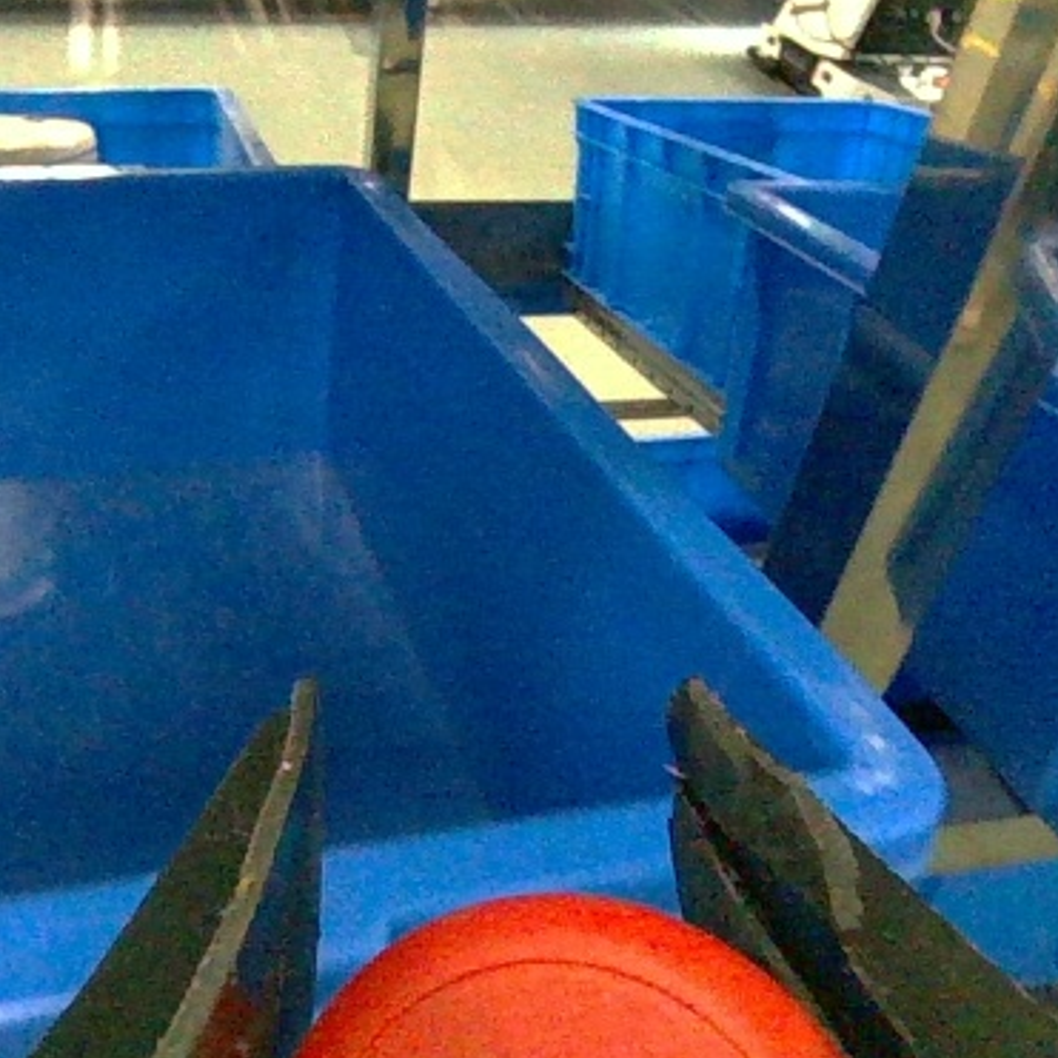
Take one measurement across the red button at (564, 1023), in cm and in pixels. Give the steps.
Physical size ≈ 3.1 cm
Opposite edges: (315, 1023), (822, 1023)
Apparent size = 822 - 315 = 507 px
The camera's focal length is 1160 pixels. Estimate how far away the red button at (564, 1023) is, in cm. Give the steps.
Distance = focal length * physical size / apparent size = 1160 * 3.1 / 507 = 7.1 cm
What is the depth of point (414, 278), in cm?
49.2
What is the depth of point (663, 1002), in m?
0.068
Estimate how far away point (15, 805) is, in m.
0.449
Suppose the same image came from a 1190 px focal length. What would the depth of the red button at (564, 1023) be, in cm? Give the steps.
Distance = focal length * physical size / apparent size = 1190 * 3.1 / 507 = 7.3 cm
